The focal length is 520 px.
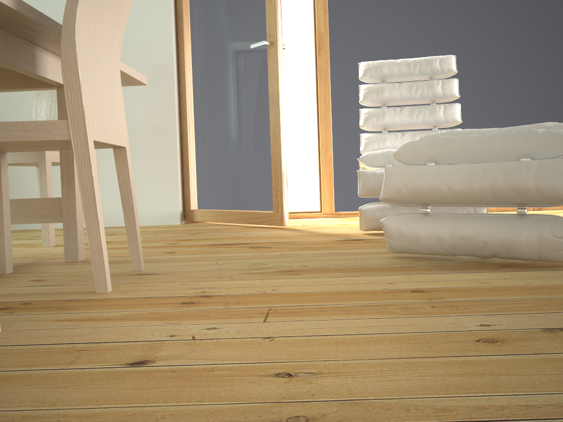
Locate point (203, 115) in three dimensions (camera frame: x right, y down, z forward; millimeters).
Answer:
(-493, -606, 3263)

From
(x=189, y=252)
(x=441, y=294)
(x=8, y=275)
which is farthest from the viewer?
(x=189, y=252)

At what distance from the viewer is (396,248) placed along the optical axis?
1682 mm

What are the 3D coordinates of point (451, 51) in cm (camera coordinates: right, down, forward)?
(113, -107, 342)

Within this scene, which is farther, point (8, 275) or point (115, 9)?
point (8, 275)

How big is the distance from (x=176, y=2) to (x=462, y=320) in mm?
3062

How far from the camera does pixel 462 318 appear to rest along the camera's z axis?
3.19 ft

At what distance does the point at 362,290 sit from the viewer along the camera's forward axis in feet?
4.06

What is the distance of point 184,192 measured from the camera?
11.4 feet

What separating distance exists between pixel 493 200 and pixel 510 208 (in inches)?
85.3

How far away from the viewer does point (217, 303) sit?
1150mm

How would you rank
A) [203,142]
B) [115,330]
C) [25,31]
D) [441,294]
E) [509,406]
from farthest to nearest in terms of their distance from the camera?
[203,142]
[25,31]
[441,294]
[115,330]
[509,406]

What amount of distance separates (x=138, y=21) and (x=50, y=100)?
2.85ft

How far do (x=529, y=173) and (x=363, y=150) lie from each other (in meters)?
1.57

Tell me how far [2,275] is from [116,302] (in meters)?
0.65

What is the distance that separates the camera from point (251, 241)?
7.57 ft

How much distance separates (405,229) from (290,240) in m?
0.74

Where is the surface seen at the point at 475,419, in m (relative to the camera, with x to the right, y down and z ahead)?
(0.21, 0.23, 0.58)

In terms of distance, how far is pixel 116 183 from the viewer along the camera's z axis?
3.34 metres

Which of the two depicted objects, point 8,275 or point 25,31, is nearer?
point 25,31

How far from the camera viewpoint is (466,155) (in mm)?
1632

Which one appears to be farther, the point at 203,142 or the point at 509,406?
the point at 203,142

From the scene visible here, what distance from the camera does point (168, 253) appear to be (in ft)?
6.51
